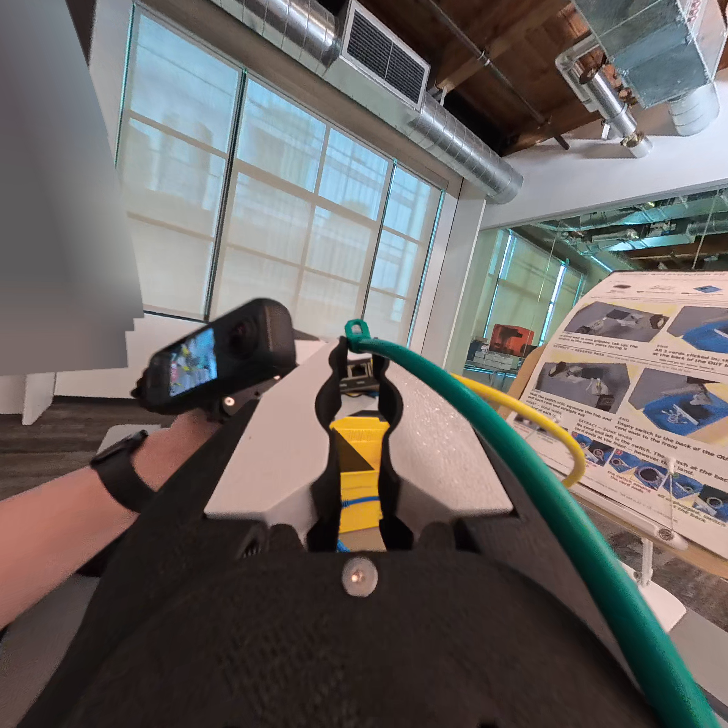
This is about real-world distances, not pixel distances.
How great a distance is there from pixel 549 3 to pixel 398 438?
302.5 centimetres

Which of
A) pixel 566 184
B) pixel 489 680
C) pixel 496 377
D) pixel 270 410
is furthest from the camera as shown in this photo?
pixel 496 377

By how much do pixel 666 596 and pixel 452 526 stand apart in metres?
0.650

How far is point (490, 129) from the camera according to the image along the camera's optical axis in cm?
328.9

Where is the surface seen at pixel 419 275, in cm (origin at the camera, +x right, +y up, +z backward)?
(68.8, 109.2, -378.2)

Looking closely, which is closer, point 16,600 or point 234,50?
point 16,600

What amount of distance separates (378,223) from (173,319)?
2259 mm

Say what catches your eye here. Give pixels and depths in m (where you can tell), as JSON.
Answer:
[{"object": "yellow bin", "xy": [360, 468]}, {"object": "switch", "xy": [356, 371], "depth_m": 0.262}, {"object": "green cord", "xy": [532, 468]}]

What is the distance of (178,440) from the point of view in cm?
22.6

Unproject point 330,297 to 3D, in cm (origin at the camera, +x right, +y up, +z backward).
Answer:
(-35.1, 70.8, -322.9)

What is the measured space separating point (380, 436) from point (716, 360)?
0.527 metres

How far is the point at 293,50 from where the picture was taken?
6.563 feet

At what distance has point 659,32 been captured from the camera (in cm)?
152.6

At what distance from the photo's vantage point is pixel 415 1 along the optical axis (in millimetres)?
2275

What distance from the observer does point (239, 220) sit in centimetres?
264.6

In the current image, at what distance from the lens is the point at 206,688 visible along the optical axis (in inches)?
1.56

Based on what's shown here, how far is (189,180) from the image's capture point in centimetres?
241.0

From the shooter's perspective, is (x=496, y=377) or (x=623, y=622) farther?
(x=496, y=377)
